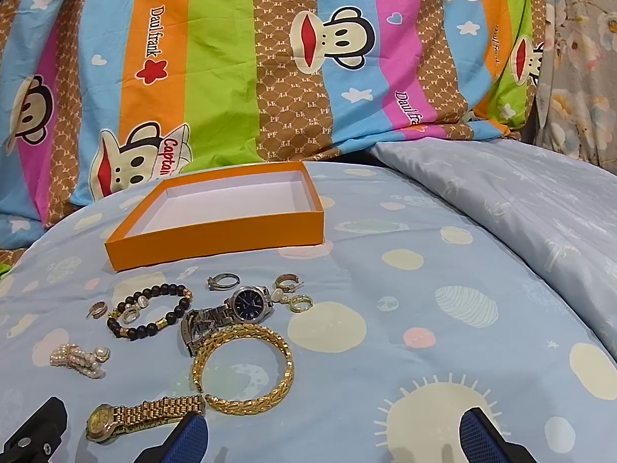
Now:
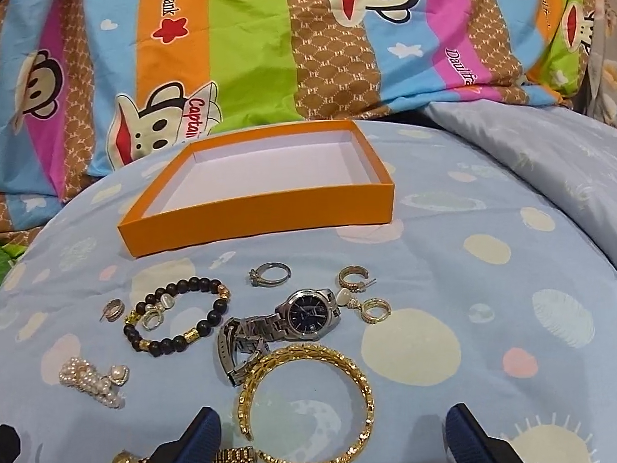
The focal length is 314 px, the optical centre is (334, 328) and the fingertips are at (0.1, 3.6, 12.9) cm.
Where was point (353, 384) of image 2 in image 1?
[280, 353]
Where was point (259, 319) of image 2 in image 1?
[212, 309]
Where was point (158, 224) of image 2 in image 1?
[137, 243]
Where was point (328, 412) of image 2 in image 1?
[260, 372]
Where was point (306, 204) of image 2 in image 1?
[255, 228]
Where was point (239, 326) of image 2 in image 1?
[197, 315]
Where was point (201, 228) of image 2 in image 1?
[172, 247]
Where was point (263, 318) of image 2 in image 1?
[215, 308]
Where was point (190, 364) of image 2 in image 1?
[159, 344]
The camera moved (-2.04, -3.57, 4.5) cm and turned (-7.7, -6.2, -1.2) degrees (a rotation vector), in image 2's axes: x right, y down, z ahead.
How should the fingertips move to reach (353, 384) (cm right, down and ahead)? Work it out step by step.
In image 1: (280, 353)
Lens distortion: small
With the camera's turn undone = (280, 353) rotated by (7.7, 6.2, 1.2) degrees = (315, 310)
Parallax in y = 310 − 384 = -74 px
Pixels from centre = 310 − 328 = -18 px
Depth = (focal length × move down − pixels from centre × move ahead) ÷ parallax = (314 × (-3.57) − (-18) × 4.5) ÷ (-74) = (-1120.98 − (-81)) ÷ (-74) = -1039.98 ÷ (-74) = 14.1 cm
Right of the camera = (x − centre x) × depth ÷ focal length = (353 − 334) × 14.1 ÷ 314 = 0.9 cm
Down from the camera = (y − centre y) × depth ÷ focal length = (384 − 328) × 14.1 ÷ 314 = 2.5 cm
From the fingertips = (right, down, depth) − fingertips = (0.9, 2.5, 14.1) − (0.1, 3.6, 12.9) = (0.8, -1.1, 1.2) cm
Would the fingertips close on that exact spot? maybe
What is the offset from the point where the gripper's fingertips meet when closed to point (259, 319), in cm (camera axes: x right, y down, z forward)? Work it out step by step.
In image 1: (212, 309)
Lens distortion: small
With the camera's turn undone = (212, 309) rotated by (7.7, 6.2, 1.2) degrees = (249, 265)
Parallax in y = 265 − 319 = -54 px
Pixels from centre = 265 − 328 = -63 px
Depth = (focal length × move down − pixels from centre × move ahead) ÷ parallax = (314 × (-3.57) − (-63) × 4.5) ÷ (-54) = (-1120.98 − (-283.5)) ÷ (-54) = -837.48 ÷ (-54) = 15.5 cm
Right of the camera = (x − centre x) × depth ÷ focal length = (259 − 334) × 15.5 ÷ 314 = -3.7 cm
Down from the camera = (y − centre y) × depth ÷ focal length = (319 − 328) × 15.5 ÷ 314 = -0.4 cm
From the fingertips = (right, down, depth) − fingertips = (-3.7, -0.4, 15.5) − (0.1, 3.6, 12.9) = (-3.8, -4.0, 2.6) cm
Would the fingertips close on that exact spot? no
